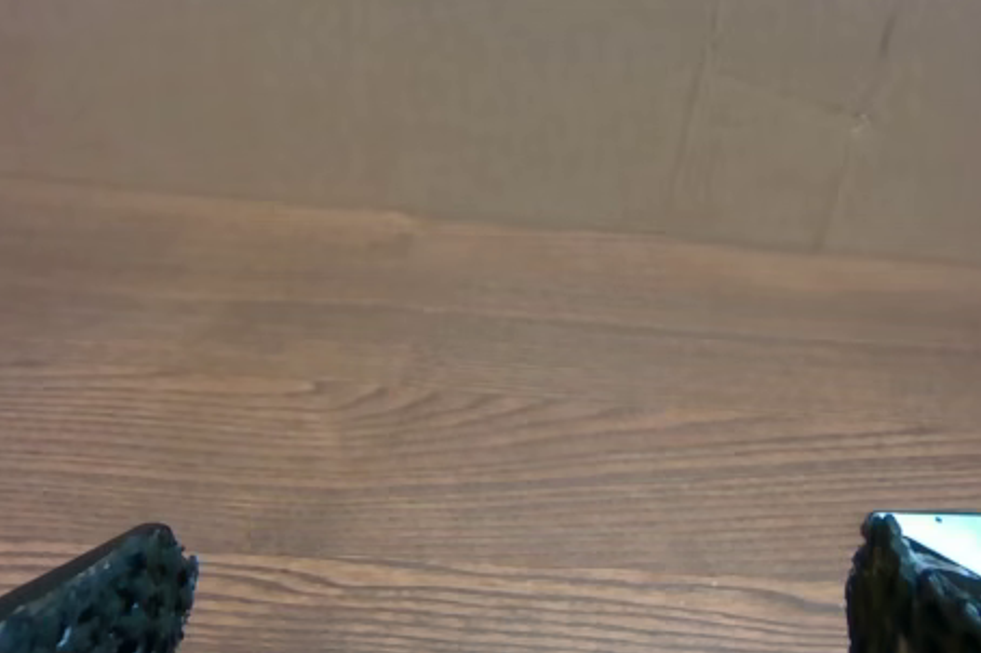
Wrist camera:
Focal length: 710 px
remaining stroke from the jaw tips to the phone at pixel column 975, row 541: 0.18 m.
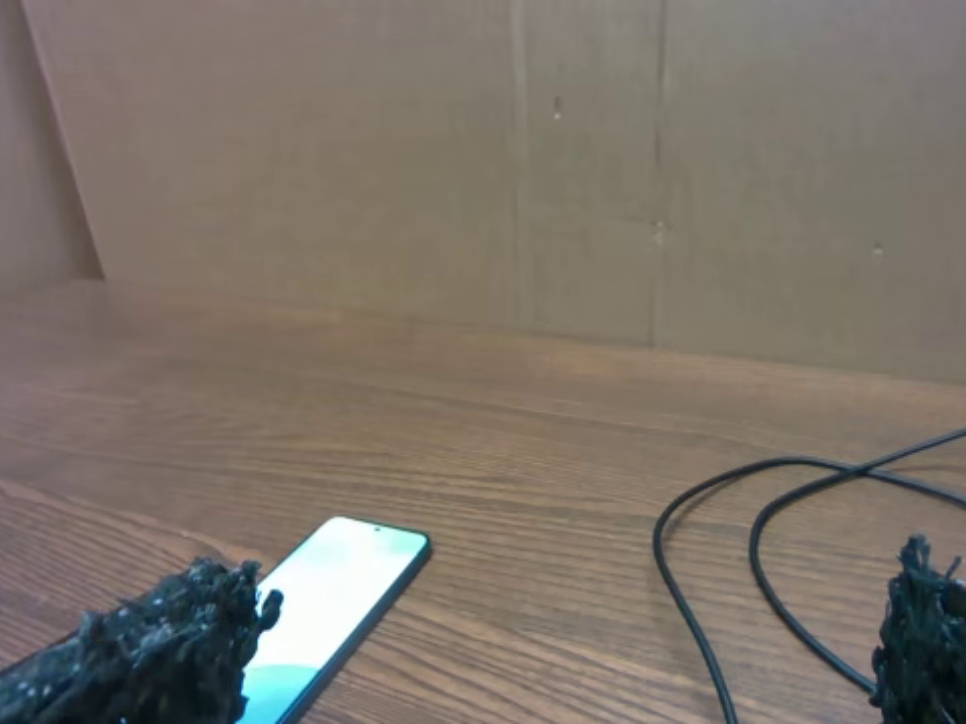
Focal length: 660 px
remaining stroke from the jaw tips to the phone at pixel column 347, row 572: 0.21 m.
